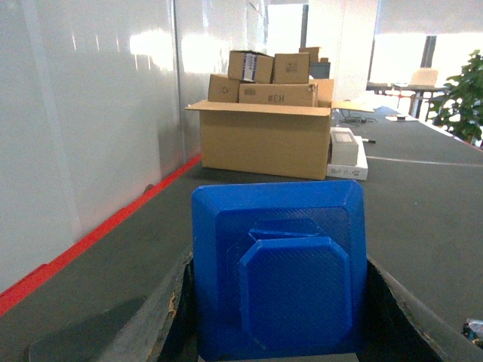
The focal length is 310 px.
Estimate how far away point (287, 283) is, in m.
0.070
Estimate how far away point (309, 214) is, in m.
0.074
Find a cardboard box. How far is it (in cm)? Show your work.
Location: (249, 65)
Opposite edges: (229, 63), (272, 69)
Size in pixels = √((272 - 229)² + (69 - 63)²) = 43 px
Actual size ≈ 15.6 cm
Distance from the camera = focal length · actual size / size in pixels = 310 · 15.6 / 43 = 112.5 cm
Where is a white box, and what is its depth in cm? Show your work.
Location: (344, 145)
Opposite edges: (331, 146), (358, 146)
Size in pixels = 358 - 331 = 27 px
Actual size ≈ 9.1 cm
Distance from the camera = focal length · actual size / size in pixels = 310 · 9.1 / 27 = 104.5 cm
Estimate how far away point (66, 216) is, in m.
0.674
